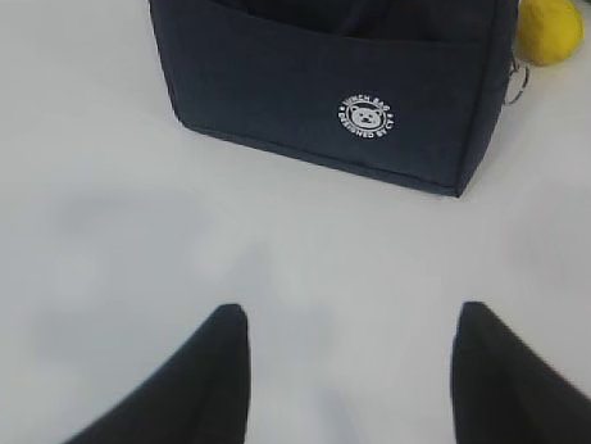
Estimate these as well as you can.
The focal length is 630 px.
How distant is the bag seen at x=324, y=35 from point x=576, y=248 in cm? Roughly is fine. 21 centimeters
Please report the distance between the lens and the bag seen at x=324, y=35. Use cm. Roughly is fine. 35 centimeters
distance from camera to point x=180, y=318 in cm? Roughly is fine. 39 centimeters
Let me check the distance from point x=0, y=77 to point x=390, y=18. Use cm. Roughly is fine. 35 centimeters
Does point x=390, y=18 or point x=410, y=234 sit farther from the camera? point x=410, y=234
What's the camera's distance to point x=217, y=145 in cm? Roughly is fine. 47 centimeters
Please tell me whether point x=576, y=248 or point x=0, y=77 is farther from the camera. point x=0, y=77
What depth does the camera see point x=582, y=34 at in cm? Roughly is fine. 47 centimeters
